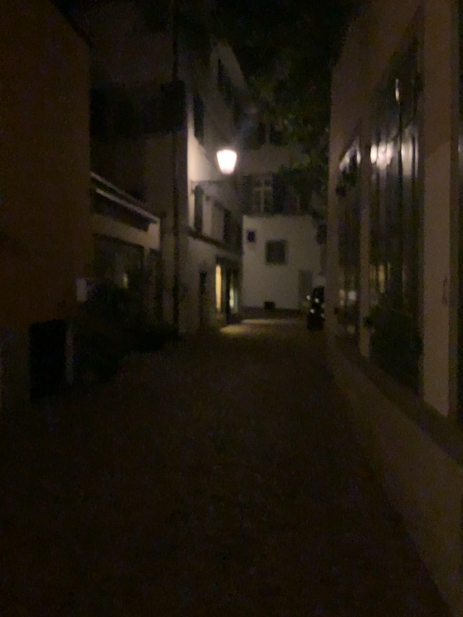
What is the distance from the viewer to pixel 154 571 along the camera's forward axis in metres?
2.79

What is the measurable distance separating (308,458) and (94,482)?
1.79 m

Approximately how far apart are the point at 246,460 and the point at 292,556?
159 centimetres

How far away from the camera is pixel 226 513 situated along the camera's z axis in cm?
346

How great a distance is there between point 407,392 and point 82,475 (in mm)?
2559

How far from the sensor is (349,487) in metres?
3.84

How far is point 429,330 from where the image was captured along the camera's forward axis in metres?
2.83

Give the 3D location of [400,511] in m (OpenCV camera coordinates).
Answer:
(1.07, 1.32, 3.31)

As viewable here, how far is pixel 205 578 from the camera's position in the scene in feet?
8.89

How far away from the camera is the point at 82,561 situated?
2895mm

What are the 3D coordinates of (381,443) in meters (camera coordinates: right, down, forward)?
(1.16, 1.09, 4.03)

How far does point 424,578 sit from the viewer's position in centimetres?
265

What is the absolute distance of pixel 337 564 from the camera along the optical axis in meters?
2.82

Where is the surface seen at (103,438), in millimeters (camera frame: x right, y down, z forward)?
(-1208, 1304, 4973)

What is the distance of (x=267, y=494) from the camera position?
148 inches
